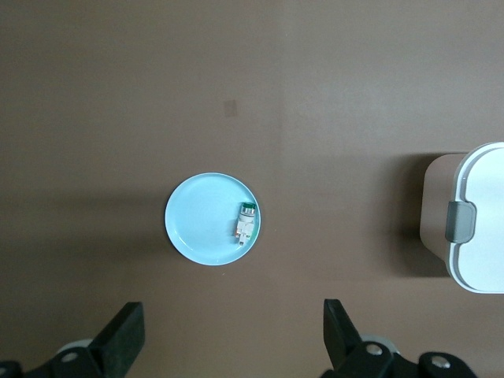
What does the blue plate measure across?
1: 36cm
2: 18cm
2: 18cm
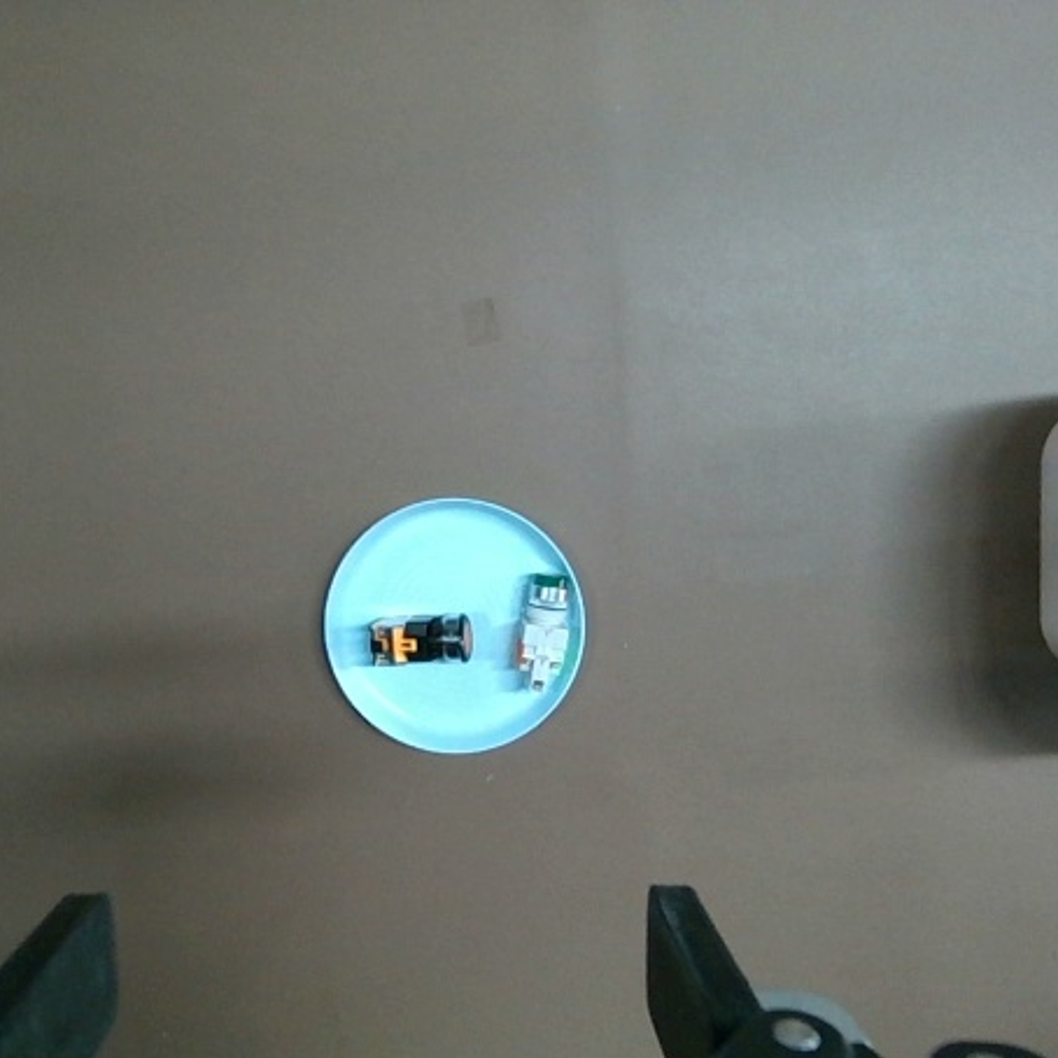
What does the plate measure across?
1: 38cm
2: 18cm
3: 27cm
4: 55cm
2: 18cm
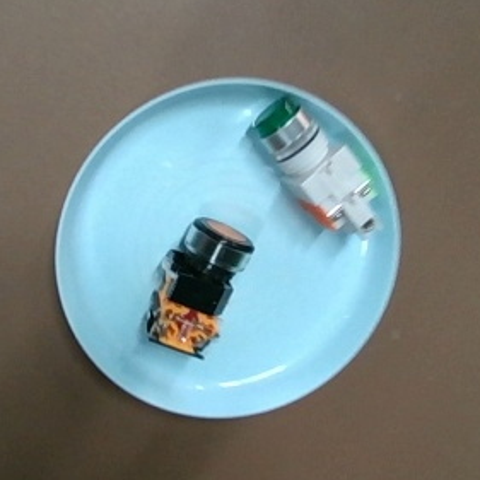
What does the light blue plate measure across?
1: 18cm
2: 33cm
1: 18cm
